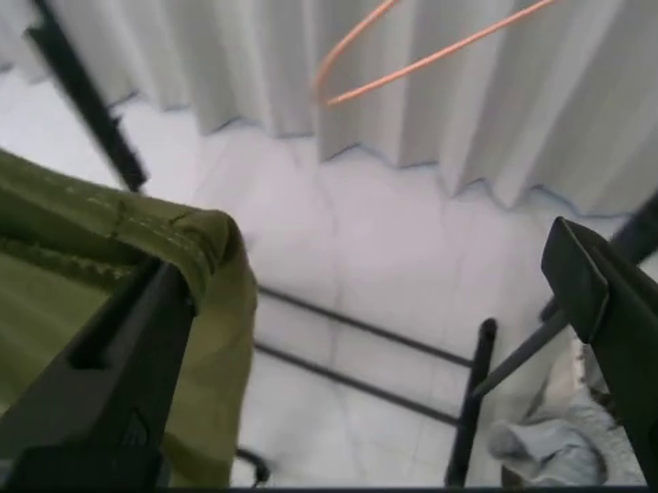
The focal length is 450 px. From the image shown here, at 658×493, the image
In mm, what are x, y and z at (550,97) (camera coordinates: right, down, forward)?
(510, -343, 982)

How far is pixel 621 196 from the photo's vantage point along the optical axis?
3.949 ft

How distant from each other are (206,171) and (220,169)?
0.043 meters

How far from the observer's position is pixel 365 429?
0.991 meters

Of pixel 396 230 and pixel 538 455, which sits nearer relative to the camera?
pixel 538 455

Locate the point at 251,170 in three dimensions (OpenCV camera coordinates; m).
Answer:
(-0.243, -0.241, 1.396)

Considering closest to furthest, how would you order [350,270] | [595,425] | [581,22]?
[595,425]
[581,22]
[350,270]

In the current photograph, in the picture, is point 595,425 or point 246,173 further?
point 246,173

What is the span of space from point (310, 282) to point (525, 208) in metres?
0.694

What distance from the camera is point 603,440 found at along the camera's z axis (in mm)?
484

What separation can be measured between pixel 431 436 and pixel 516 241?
607mm

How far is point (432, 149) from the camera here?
1318 millimetres

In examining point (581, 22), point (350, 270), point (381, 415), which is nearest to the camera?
point (581, 22)

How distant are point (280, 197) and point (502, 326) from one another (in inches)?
28.76

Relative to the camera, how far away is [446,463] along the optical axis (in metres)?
0.951

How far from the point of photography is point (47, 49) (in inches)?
21.86

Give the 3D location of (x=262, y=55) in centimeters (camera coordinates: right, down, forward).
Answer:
(-18.1, -52.6, 120.7)

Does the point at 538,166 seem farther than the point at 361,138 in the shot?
No

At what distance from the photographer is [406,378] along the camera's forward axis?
3.451 ft

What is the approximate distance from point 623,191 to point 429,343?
2.309 ft

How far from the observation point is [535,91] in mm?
1003

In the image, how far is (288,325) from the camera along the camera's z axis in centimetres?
112.7

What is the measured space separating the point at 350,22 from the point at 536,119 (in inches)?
20.12
